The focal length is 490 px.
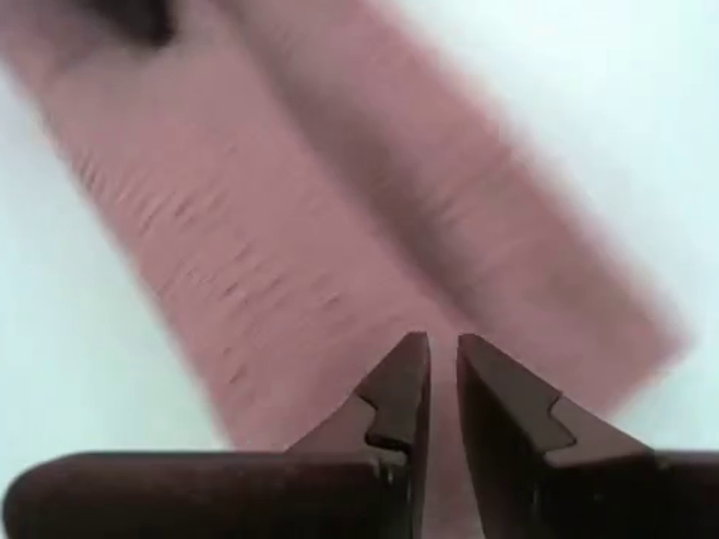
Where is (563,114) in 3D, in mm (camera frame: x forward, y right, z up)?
(175, 76, 57)

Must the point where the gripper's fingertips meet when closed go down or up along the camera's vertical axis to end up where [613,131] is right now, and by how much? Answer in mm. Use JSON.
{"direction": "up", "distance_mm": 69}

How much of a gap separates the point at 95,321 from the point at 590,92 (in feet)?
0.72

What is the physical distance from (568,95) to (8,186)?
0.863 ft

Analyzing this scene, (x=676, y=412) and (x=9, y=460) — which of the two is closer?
(x=676, y=412)

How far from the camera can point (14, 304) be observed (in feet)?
0.75

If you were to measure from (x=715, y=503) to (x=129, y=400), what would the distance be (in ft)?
0.67

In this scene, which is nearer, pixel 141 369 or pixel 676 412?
pixel 676 412

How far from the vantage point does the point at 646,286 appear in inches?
5.92

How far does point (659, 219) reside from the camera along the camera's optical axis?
6.10 inches

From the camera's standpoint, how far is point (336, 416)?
6.8 centimetres

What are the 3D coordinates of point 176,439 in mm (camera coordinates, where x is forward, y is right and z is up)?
(186, -68, -64)

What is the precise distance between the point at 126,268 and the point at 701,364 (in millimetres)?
219

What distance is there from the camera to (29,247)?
23.6cm

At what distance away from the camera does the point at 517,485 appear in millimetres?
69

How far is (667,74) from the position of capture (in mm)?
167

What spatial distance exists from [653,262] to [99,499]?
16.4 cm

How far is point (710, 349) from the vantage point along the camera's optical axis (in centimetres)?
14.0

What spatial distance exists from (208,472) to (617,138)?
17.8 cm

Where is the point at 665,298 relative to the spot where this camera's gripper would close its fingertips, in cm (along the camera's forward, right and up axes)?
(4.0, 8.0, 1.0)

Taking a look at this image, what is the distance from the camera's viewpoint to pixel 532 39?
7.33 inches

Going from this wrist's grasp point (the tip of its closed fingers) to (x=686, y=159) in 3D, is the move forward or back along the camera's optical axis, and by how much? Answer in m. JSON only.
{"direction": "forward", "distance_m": 0.049}

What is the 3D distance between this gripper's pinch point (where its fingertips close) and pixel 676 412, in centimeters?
8.6

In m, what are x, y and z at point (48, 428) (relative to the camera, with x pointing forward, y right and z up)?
(0.204, -0.125, -0.065)

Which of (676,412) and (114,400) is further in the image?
(114,400)
